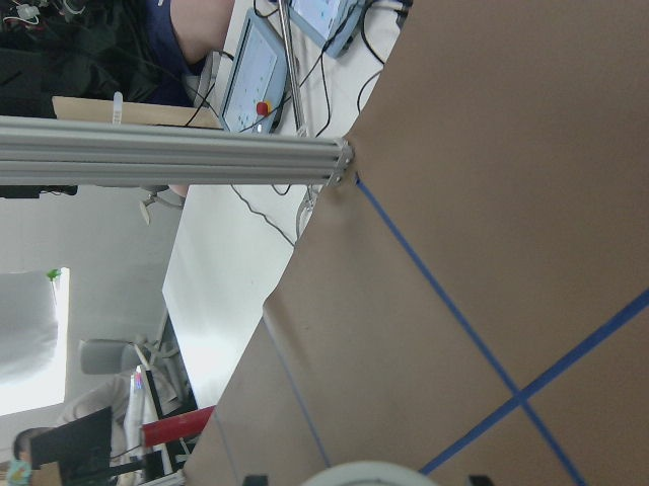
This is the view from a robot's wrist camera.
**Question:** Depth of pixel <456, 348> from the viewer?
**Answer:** around 545 mm

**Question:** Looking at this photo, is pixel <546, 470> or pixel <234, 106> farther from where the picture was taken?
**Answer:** pixel <234, 106>

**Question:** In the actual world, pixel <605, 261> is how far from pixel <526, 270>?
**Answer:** around 75 mm

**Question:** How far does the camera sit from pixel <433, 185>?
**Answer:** around 554 mm

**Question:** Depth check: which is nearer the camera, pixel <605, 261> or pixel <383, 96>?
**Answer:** pixel <605, 261>

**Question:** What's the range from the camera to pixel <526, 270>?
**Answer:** around 466 mm

